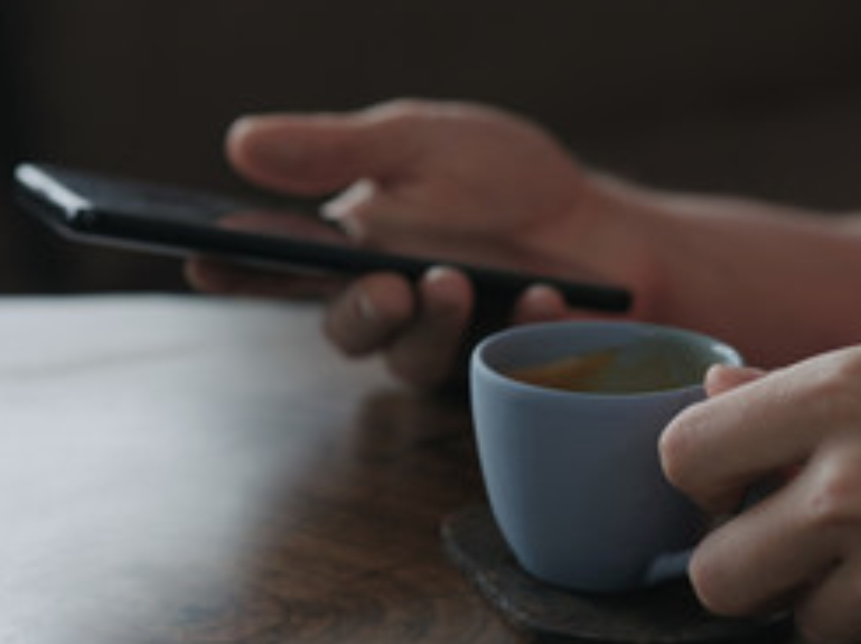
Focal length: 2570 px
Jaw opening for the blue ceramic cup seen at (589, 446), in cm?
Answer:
6.2 cm
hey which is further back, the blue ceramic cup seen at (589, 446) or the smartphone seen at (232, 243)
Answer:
the smartphone
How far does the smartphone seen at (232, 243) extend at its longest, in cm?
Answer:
16.7 cm
